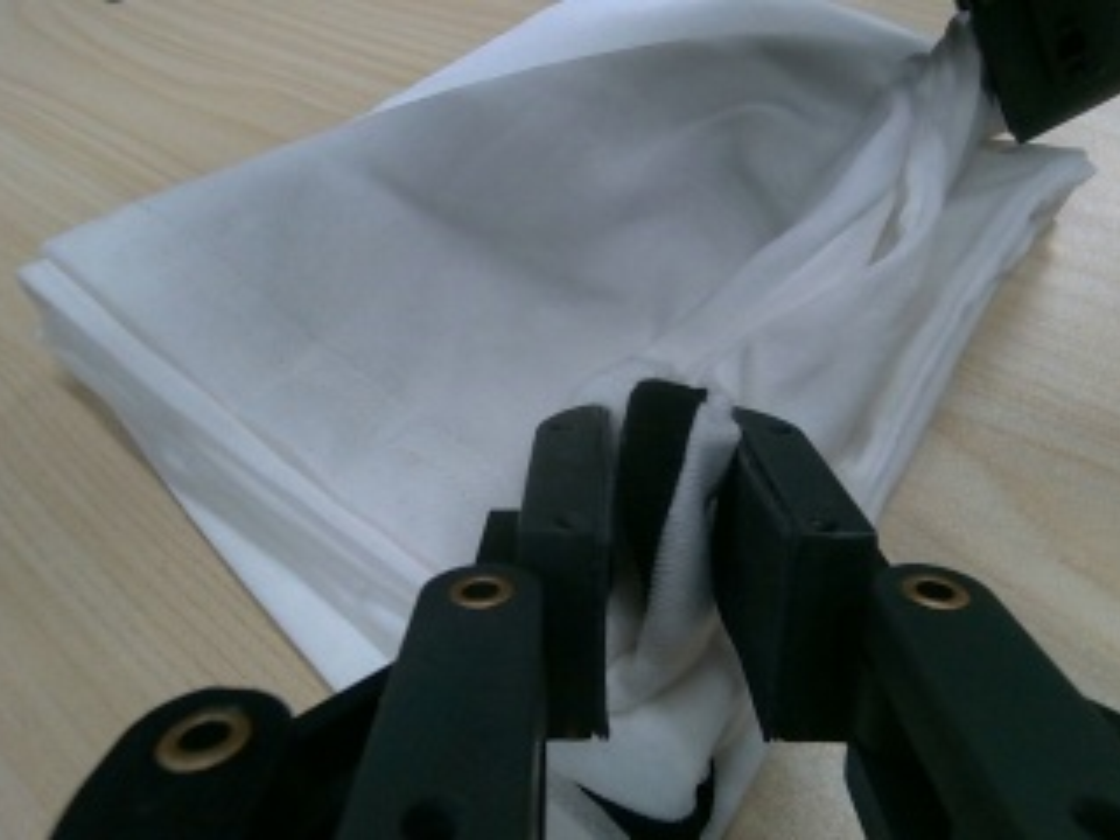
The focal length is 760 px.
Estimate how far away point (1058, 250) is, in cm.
16.2
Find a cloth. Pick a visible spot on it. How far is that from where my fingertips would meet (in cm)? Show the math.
Where the fingertips would meet: pixel (650, 464), depth ≈ 11.2 cm
Cloth: pixel (691, 194), depth ≈ 17.4 cm
Ahead = object depth - fingertip depth = 17.4 - 11.2 = 6.2 cm
Right of the fingertips ≈ 1.4 cm
Down from the fingertips ≈ -5.8 cm
Straight-line distance = √(ahead² + right² + down²) = √(6.2² + 1.4² + (-5.8)²) = 8.6 cm
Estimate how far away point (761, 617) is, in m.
0.076
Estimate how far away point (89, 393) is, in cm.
16.7
